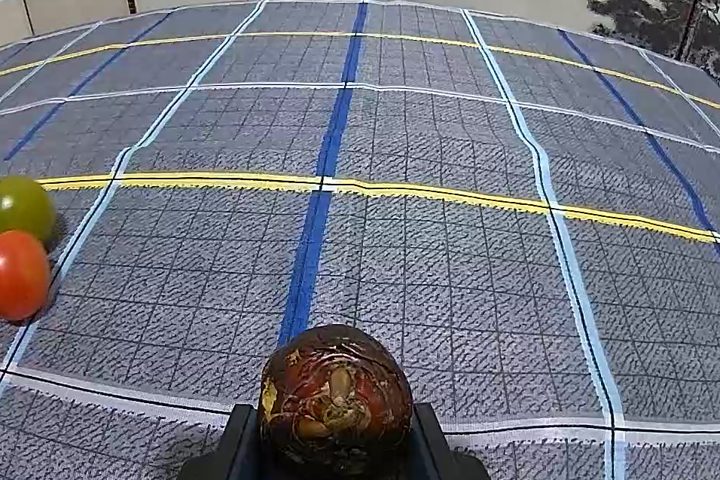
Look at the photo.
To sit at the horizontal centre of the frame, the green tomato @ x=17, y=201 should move right.
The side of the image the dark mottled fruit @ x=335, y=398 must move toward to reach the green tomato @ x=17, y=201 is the left.
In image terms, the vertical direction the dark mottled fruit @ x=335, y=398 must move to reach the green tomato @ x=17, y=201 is up.
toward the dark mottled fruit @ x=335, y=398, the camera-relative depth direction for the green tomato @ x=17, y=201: closer
